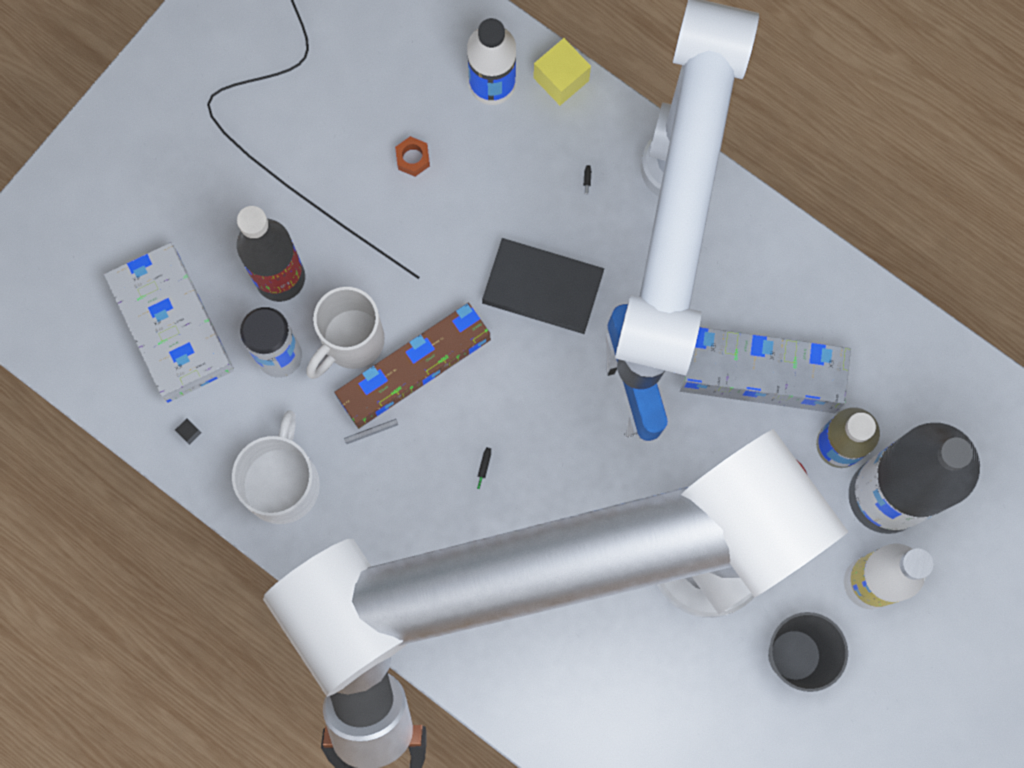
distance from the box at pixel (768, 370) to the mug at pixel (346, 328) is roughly 0.49 metres
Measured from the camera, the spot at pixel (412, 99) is 2.06 metres away.
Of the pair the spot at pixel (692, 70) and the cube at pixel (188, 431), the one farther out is the cube at pixel (188, 431).
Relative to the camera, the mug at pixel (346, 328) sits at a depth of 2.00 metres.
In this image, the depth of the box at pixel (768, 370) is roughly 1.93 metres.
